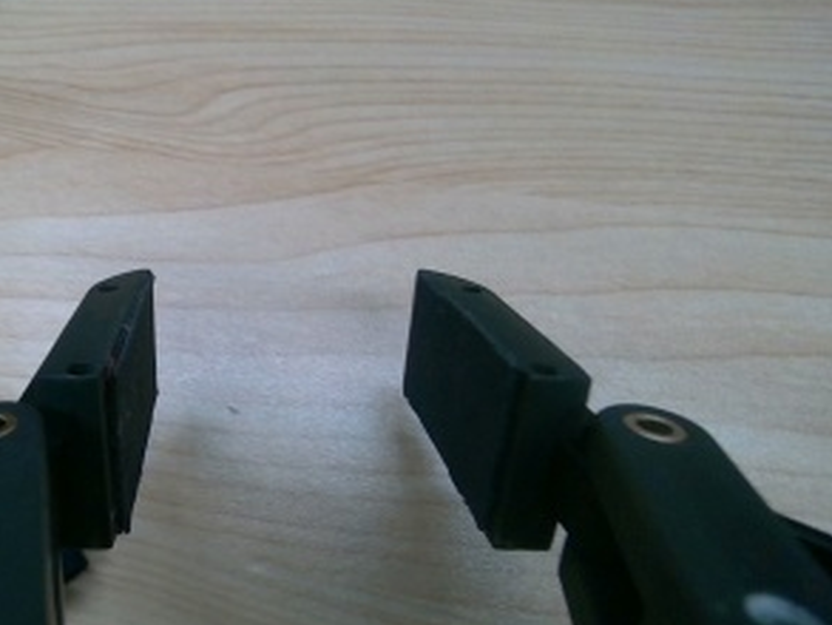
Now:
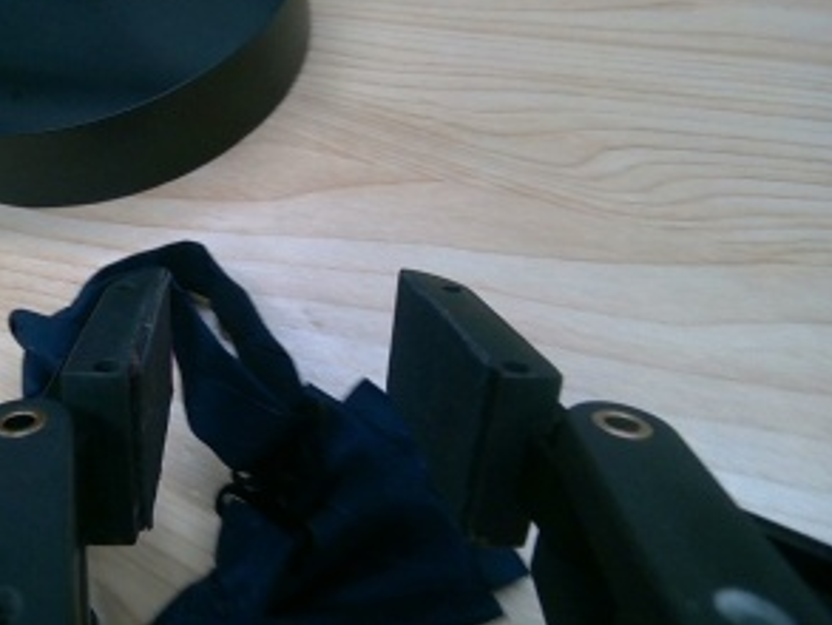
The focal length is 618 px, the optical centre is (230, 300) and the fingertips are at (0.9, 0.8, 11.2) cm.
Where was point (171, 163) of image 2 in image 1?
out of view
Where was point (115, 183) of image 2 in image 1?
out of view
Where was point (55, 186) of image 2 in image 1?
out of view
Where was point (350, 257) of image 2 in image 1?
out of view
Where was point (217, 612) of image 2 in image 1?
out of view
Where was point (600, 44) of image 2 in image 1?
out of view
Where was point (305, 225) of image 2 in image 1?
out of view
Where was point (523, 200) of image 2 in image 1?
[134, 155]
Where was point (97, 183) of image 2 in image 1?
out of view
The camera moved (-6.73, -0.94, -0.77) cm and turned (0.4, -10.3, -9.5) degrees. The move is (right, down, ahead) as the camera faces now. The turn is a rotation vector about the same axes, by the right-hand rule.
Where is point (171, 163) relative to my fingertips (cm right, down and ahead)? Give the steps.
Match in image 1: out of view, so can't triangulate
Depth ≈ 17.9 cm
Right of the camera = (x - centre x) × depth / focal length = (171 - 230) × 17.9 / 618 = -1.7 cm
Down from the camera = (y - centre y) × depth / focal length = (163 - 300) × 17.9 / 618 = -4.0 cm
From the fingertips = (right, down, depth) - fingertips = (-1.7, -4.0, 17.9) - (0.9, 0.8, 11.2) = (-2.6, -4.8, 6.7) cm
Between the fingers? no
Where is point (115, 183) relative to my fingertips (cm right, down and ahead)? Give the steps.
Match in image 1: out of view, so can't triangulate
Depth ≈ 17.9 cm
Right of the camera = (x - centre x) × depth / focal length = (115 - 230) × 17.9 / 618 = -3.3 cm
Down from the camera = (y - centre y) × depth / focal length = (183 - 300) × 17.9 / 618 = -3.4 cm
From the fingertips = (right, down, depth) - fingertips = (-3.3, -3.4, 17.9) - (0.9, 0.8, 11.2) = (-4.2, -4.2, 6.7) cm
Between the fingers? no
